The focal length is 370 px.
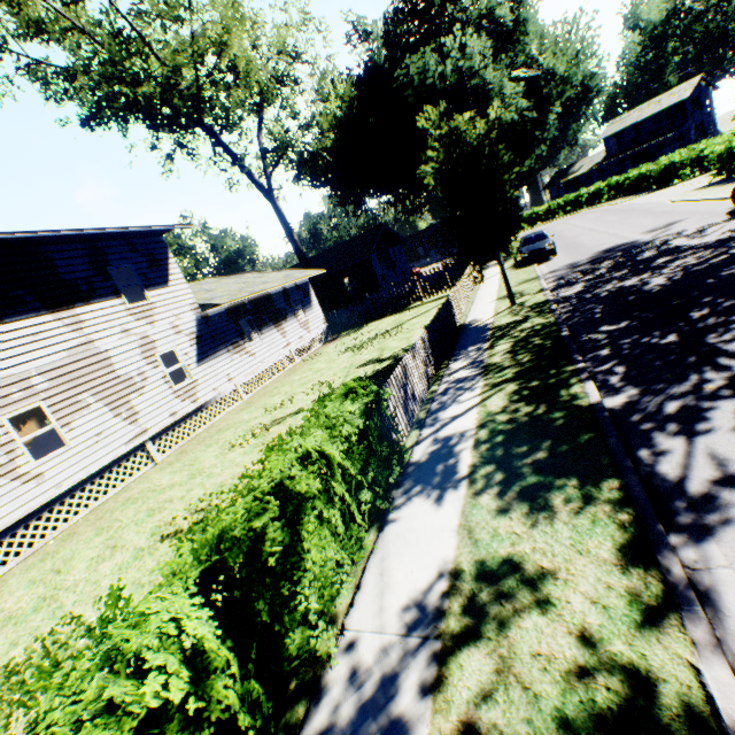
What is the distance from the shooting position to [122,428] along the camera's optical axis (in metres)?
12.5

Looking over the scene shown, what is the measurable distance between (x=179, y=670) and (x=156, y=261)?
52.9ft

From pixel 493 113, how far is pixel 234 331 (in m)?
13.9

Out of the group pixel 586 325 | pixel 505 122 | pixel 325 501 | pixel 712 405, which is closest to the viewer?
pixel 325 501

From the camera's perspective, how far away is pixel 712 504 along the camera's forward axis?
3.82m

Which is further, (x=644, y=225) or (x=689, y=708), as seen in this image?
(x=644, y=225)

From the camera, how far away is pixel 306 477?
4156mm

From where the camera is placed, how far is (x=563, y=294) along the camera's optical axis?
13.5 m

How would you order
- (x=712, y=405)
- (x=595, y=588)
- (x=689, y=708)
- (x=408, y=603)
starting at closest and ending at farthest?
(x=689, y=708) < (x=595, y=588) < (x=408, y=603) < (x=712, y=405)

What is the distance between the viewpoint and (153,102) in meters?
25.2

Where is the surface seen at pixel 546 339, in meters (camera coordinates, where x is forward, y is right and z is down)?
(9.68, 4.70, -0.74)

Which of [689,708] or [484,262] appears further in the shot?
[484,262]

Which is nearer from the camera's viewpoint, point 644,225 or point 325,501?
point 325,501

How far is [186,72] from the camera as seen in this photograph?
27406 mm

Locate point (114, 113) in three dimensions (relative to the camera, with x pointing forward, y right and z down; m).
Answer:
(21.72, -14.97, -15.03)

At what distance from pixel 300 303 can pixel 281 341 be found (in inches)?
147

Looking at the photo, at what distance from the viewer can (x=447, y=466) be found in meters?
6.07

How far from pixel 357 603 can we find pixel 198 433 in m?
12.8

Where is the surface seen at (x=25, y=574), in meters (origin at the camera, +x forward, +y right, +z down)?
(8.79, -8.17, 4.96)

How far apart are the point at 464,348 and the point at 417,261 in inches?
2675

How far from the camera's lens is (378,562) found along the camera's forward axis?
15.4 feet

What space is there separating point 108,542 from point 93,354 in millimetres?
6587

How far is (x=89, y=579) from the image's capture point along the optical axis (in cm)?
740
